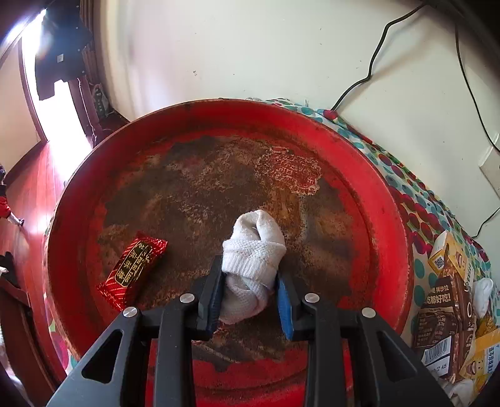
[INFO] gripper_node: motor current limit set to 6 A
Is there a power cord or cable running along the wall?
Yes, dark cables run along the wall.

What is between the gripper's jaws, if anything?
A rolled-up white cloth item that looks like a sock is between the jaws.

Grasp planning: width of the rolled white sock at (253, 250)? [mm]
31 mm

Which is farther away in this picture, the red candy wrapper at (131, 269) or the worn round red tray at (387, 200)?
the worn round red tray

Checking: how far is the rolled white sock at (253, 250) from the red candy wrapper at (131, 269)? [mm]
84 mm

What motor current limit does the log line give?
The log line gives a motor current limit of 6 A.

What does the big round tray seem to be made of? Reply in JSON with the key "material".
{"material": "painted metal"}

